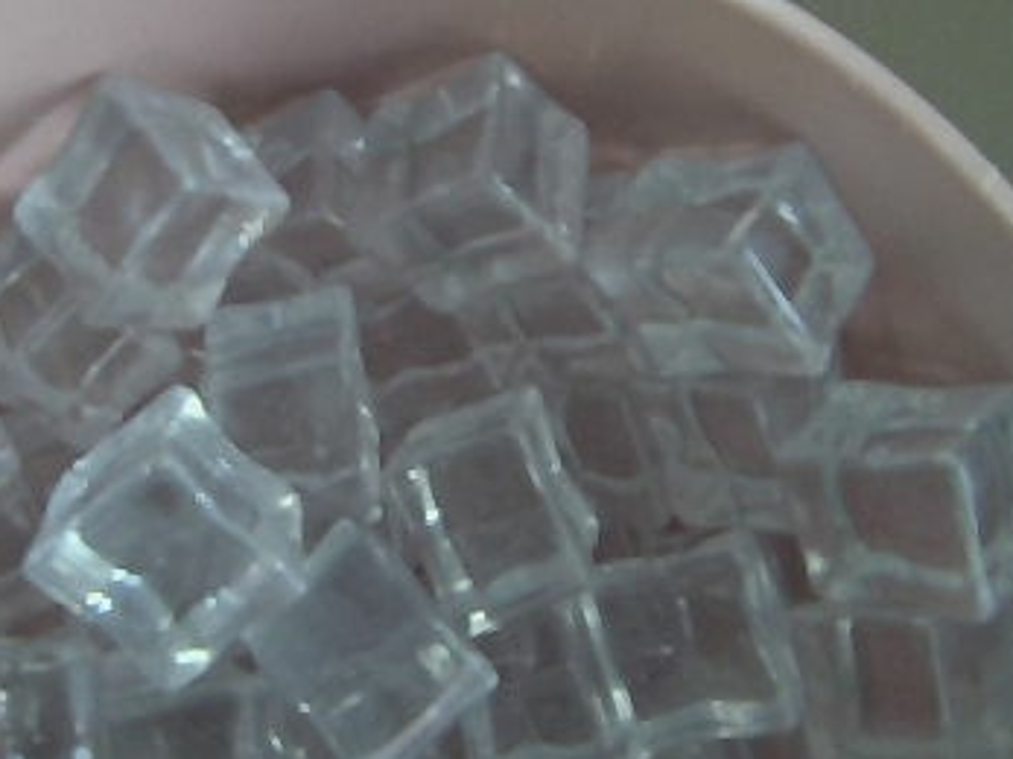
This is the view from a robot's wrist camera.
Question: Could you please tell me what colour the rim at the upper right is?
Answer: The rim is a pale pink colour.

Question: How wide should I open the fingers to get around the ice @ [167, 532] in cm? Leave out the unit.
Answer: 2.9

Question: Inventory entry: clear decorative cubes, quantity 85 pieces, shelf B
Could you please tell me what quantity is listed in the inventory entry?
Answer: The listed quantity is 85 pieces.

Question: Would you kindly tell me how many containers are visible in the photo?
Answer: There is one container visible.

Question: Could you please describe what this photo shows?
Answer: The photo is a close-up of many clear, cube-shaped pieces that look like ice, piled together in a rounded pinkish container. Some of the pieces catch the light with small bright highlights. The image is somewhat dim and soft.

